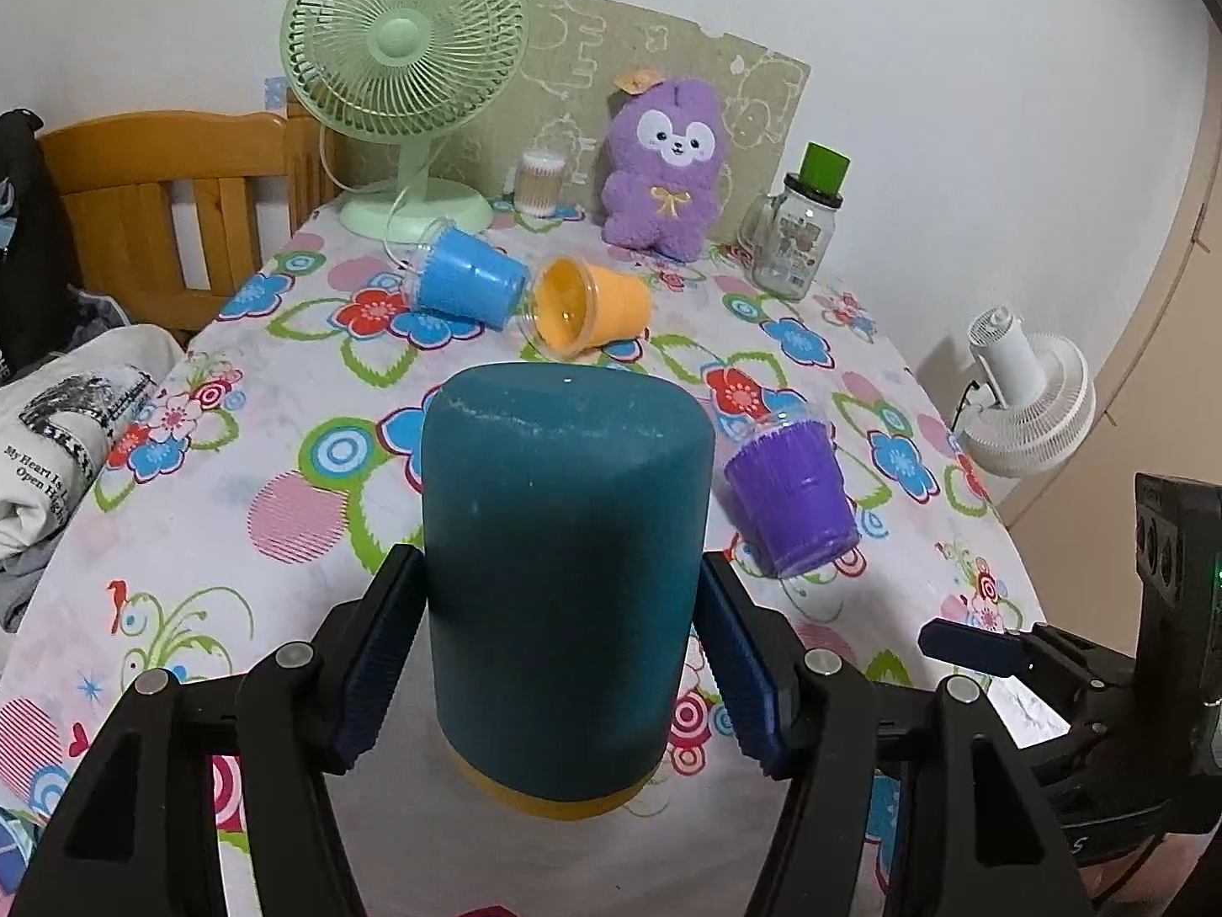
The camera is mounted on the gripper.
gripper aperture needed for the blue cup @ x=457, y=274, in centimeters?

That'd be about 6.2 centimeters.

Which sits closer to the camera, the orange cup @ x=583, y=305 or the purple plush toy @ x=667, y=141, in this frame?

Going with the orange cup.

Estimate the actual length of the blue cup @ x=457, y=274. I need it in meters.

close to 0.089 meters

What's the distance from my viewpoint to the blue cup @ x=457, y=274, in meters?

Roughly 0.366 meters from the viewpoint.

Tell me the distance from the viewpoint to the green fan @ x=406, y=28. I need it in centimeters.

It's about 31.3 centimeters away.

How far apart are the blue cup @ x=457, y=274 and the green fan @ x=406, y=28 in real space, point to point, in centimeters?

Around 21.7 centimeters.

